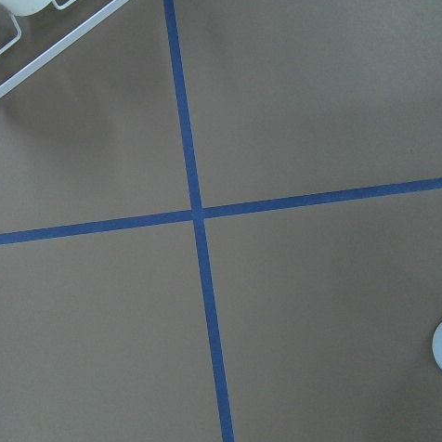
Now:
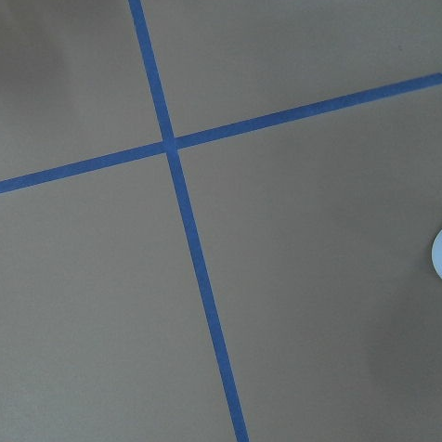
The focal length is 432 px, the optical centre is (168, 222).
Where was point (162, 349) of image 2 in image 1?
[169, 406]
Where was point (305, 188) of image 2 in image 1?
[318, 268]
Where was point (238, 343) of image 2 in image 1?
[242, 408]
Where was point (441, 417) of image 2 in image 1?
out of view
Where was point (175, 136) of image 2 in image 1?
[203, 206]
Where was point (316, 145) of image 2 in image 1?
[330, 229]
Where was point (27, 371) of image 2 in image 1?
[37, 412]
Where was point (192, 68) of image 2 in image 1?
[224, 149]
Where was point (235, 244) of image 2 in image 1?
[248, 312]
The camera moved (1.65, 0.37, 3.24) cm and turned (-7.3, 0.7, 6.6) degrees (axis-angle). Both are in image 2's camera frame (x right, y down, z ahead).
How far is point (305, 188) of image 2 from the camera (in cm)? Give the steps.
Match in image 1: (318, 268)
Lens distortion: small
Corrected for the turn = (318, 268) rotated by (7.3, -0.7, -6.6) degrees = (313, 196)
Disparity in x = 313 - 305 = 8 px, too small to triangulate
Estimated depth ≈ 36.1 cm
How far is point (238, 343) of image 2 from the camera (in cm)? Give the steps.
Match in image 1: (242, 408)
Lens distortion: small
Corrected for the turn = (242, 408) rotated by (7.3, -0.7, -6.6) degrees = (250, 337)
Disparity in x = 250 - 238 = 12 px
Pixels from centre = 250 - 168 = 82 px
Depth = (focal length * move right - pixels from centre * move ahead) / disparity = (432 * 1.65 - 82 * 3.24) / 12 = (712.8 - 265.68) / 12 = 447.12 / 12 = 37.3 cm
